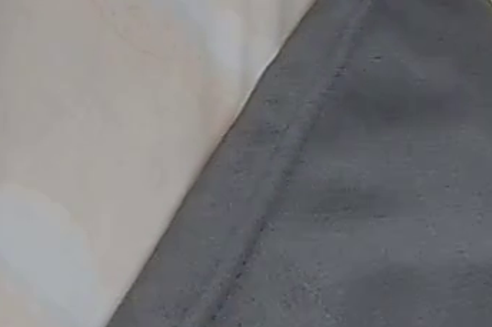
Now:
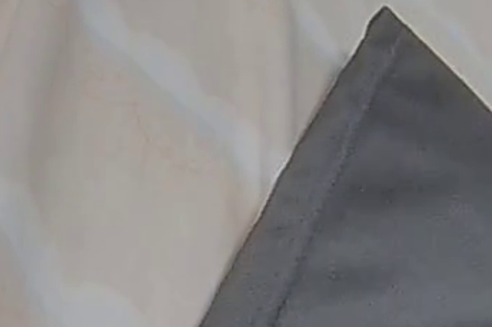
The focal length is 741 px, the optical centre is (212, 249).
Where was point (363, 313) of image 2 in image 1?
[359, 242]
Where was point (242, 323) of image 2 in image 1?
[209, 245]
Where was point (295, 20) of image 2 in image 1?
out of view
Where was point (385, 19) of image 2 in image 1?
out of view
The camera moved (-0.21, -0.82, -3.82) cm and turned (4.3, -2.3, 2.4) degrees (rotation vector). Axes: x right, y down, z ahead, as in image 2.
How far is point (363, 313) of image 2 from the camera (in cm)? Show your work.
In image 1: (359, 242)
Lens distortion: small
With the camera's turn undone = (359, 242) rotated by (-4.3, 2.3, -2.4) degrees = (391, 291)
Disparity in x = 391 − 363 = 28 px
Pixels from centre = 391 − 212 = 179 px
Depth = (focal length × move right − pixels from centre × move ahead) ÷ disparity = (741 × (-0.21) − 179 × (-3.82)) ÷ 28 = (-155.61 − (-683.78)) ÷ 28 = 528.17 ÷ 28 = 18.9 cm
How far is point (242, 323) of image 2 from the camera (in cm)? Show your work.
In image 1: (209, 245)
Lens distortion: small
With the camera's turn undone = (209, 245) rotated by (-4.3, 2.3, -2.4) degrees = (240, 300)
Disparity in y = 300 − 323 = -23 px
Pixels from centre = 300 − 249 = 51 px
Depth = (focal length × move down − pixels from centre × move ahead) ÷ disparity = (741 × (-0.82) − 51 × (-3.82)) ÷ (-23) = (-607.62 − (-194.82)) ÷ (-23) = -412.8 ÷ (-23) = 17.9 cm
